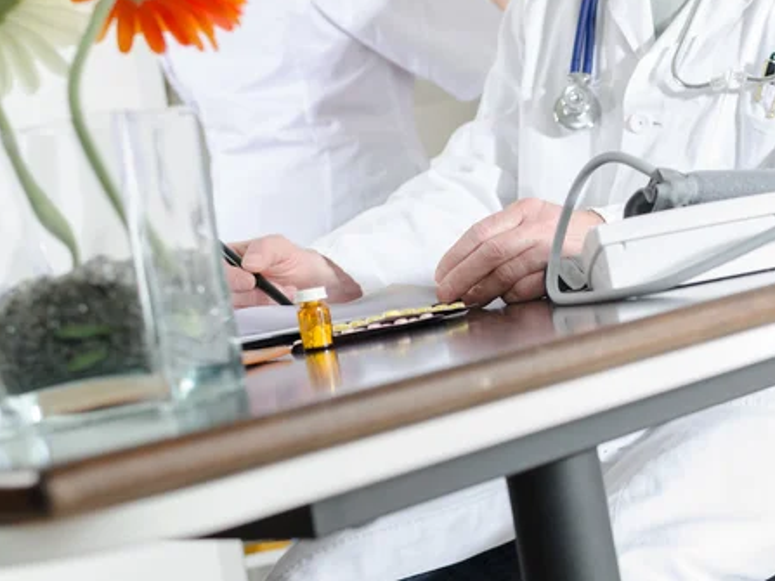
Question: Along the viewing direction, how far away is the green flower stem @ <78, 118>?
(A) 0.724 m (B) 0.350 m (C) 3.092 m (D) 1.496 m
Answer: D

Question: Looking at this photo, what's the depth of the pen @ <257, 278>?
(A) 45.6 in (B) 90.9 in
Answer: B

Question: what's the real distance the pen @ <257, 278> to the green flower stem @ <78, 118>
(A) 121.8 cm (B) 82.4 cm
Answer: B

